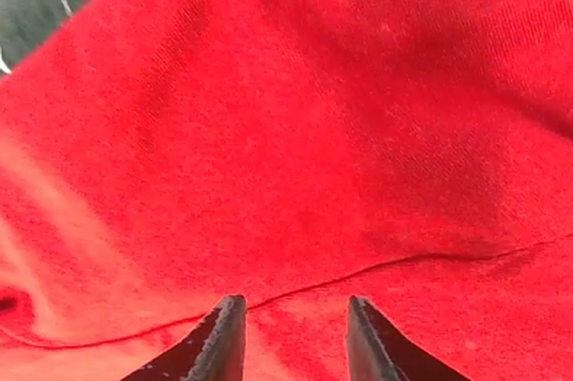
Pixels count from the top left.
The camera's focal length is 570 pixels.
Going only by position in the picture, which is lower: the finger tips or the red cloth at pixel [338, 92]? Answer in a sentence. In the picture, the finger tips appear lower than the red cloth at pixel [338, 92].
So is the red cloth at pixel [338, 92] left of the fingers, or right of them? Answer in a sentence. Horizontally, the red cloth is offset from the gripper to the right.
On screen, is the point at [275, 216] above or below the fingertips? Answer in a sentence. The point at [275, 216] appears above the fingertips in the picture.
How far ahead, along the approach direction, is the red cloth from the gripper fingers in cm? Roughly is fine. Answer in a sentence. The gripper's remaining advance to be level with the red cloth is 3 centimetres.
